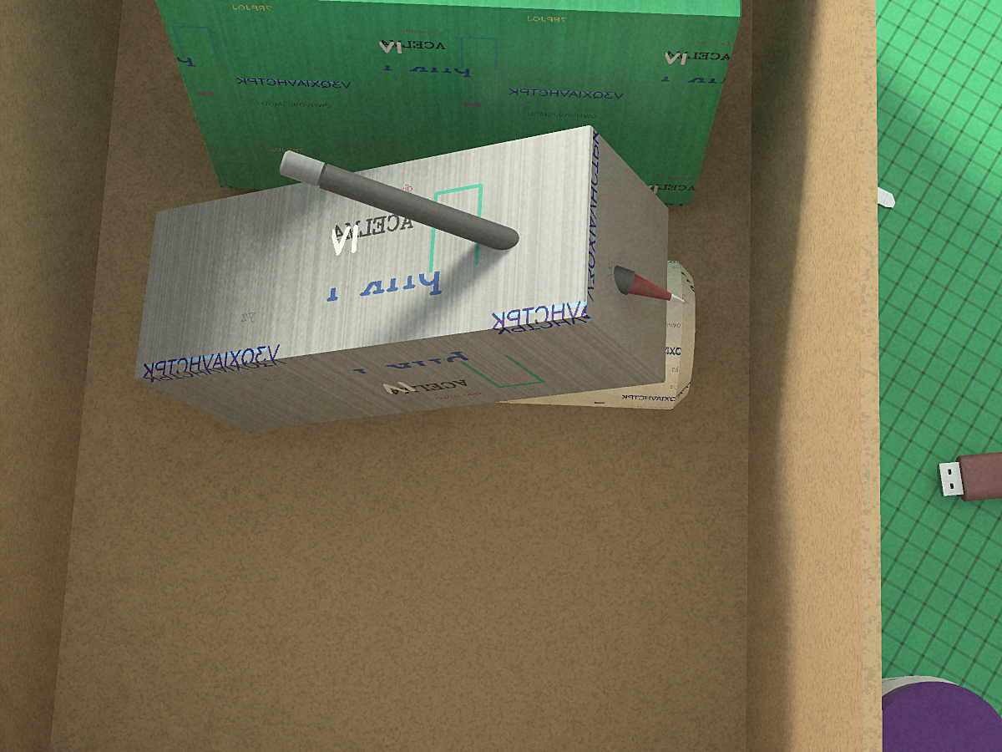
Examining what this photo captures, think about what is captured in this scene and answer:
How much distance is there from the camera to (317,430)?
2.256 feet

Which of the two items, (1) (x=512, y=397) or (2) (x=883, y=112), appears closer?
(1) (x=512, y=397)

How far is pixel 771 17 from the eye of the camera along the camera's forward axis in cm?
67.2

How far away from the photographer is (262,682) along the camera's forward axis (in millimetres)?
665

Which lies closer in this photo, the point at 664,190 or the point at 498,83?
the point at 498,83

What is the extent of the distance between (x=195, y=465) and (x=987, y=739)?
0.340m

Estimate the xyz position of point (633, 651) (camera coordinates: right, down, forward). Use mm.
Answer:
(56, 116, 668)

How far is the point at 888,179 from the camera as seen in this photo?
715 millimetres

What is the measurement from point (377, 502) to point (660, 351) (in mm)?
167

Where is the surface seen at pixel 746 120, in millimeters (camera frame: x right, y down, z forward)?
(111, -115, 718)

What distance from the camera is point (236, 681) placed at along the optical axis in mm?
666

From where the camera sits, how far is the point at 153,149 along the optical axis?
2.343 ft

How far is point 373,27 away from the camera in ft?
1.891

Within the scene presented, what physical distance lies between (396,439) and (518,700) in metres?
0.123

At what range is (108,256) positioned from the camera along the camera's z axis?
704 mm

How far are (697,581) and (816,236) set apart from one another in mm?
186

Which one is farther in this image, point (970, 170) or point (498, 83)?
point (970, 170)
